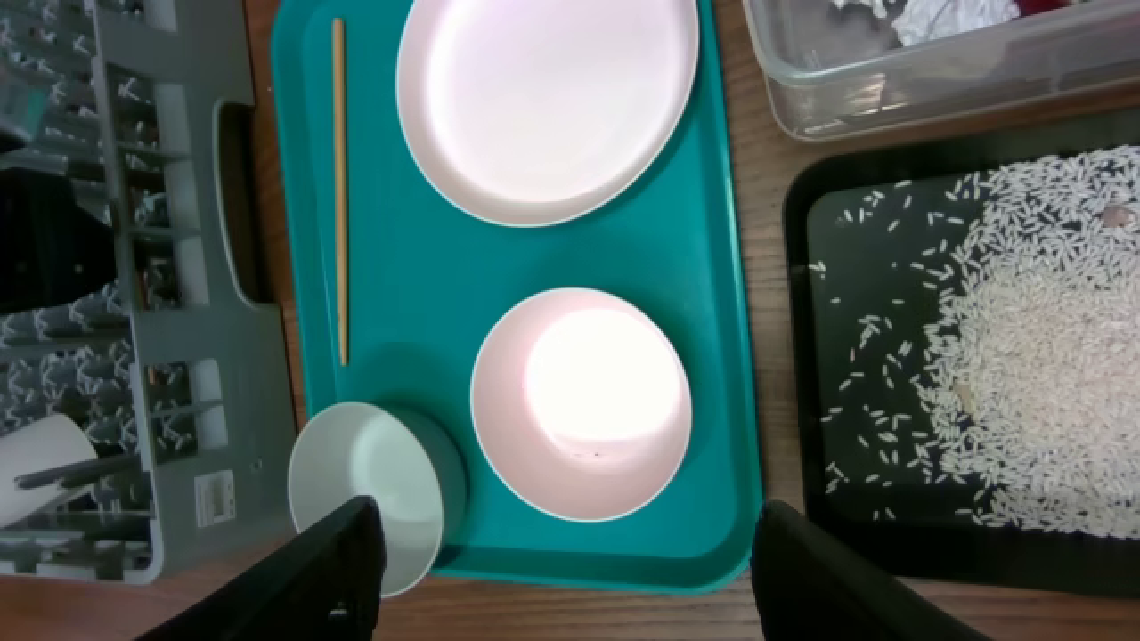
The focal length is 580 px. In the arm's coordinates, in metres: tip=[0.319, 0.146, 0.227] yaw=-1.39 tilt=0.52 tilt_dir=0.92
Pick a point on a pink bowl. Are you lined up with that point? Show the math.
Pink bowl: at (579, 401)
Where the gripper would land: (722, 365)
Offset right in the image ≈ -0.080 m
Offset up in the image ≈ -0.024 m
Image right, in the arm's axes = (cos(yaw), sin(yaw)) = (cos(-1.39), sin(-1.39)) = (0.180, -0.984)
Image up, in the arm's axes = (-sin(yaw), cos(yaw)) = (0.984, 0.180)
Move = offset right · image right + offset up · image up = -0.080 · (0.180, -0.984) + (-0.024) · (0.984, 0.180) = (-0.038, 0.074) m
Goal = tip + move = (0.319, 0.146) + (-0.038, 0.074) = (0.281, 0.220) m
Length of the move = √((-0.038)² + 0.074²) = 0.083 m
Lined up (within 0.02 m)? 0.083 ≥ 0.02, so no
